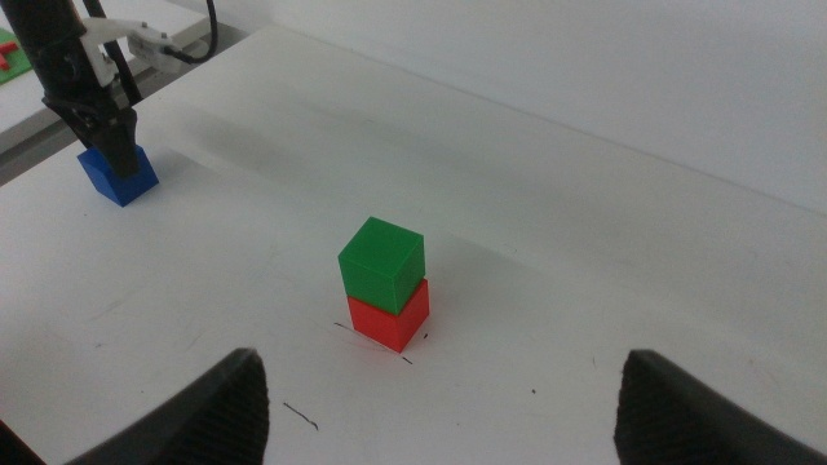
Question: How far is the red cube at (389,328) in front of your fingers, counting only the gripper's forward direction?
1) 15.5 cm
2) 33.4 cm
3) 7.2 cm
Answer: 2) 33.4 cm

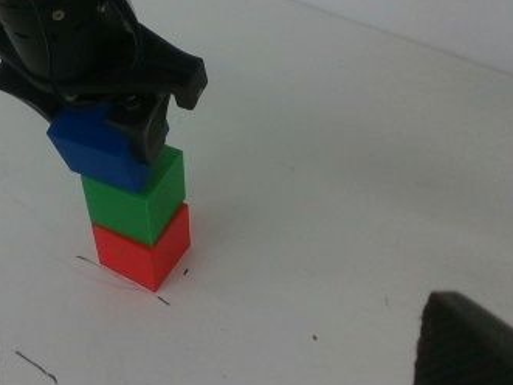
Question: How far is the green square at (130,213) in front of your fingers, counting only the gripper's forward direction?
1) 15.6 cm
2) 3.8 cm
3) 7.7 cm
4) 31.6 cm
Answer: 4) 31.6 cm

